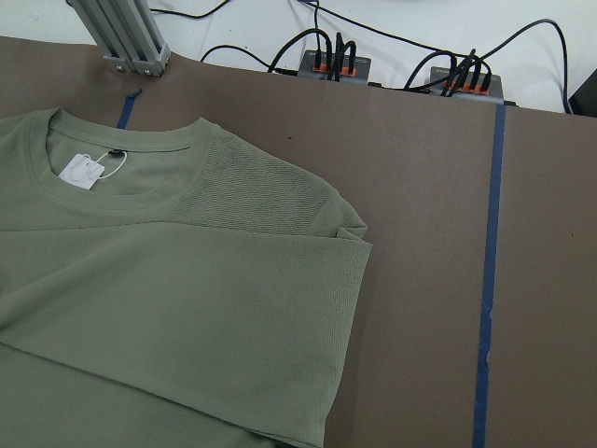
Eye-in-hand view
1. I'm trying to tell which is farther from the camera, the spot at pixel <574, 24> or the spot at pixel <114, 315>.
The spot at pixel <574, 24> is further.
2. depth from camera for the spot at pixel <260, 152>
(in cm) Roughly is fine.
It's about 46 cm away.
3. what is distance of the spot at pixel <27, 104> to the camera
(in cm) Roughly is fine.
The camera is 49 cm from the spot at pixel <27, 104>.
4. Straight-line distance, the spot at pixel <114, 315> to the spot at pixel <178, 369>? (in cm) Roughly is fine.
Just about 8 cm.
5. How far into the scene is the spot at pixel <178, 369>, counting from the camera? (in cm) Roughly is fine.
Around 39 cm.
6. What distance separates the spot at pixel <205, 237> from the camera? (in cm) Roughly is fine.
I'd say 43 cm.
